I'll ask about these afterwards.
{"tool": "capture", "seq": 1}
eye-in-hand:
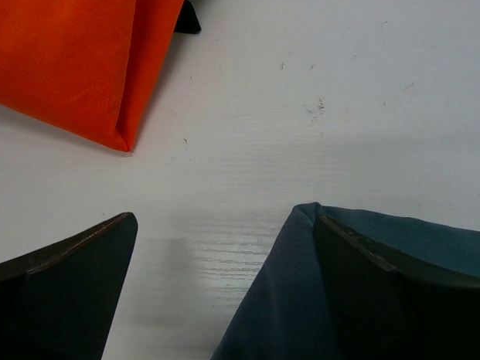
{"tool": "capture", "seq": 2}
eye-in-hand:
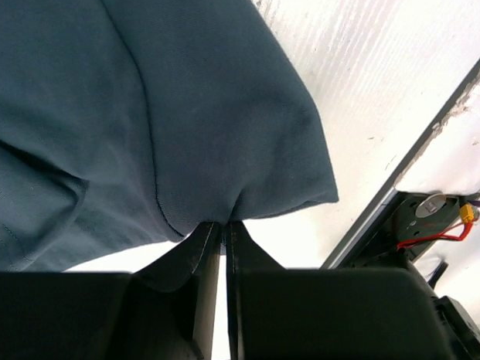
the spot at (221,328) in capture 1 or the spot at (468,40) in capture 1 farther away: The spot at (468,40) in capture 1
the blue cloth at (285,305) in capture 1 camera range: 0.144 meters
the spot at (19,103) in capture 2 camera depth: 0.131 meters
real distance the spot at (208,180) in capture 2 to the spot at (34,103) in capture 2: 0.088 meters
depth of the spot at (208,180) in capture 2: 0.160 meters
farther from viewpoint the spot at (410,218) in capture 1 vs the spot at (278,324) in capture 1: The spot at (410,218) in capture 1
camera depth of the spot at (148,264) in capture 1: 0.181 meters
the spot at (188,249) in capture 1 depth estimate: 0.181 meters
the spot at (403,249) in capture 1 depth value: 0.156 meters
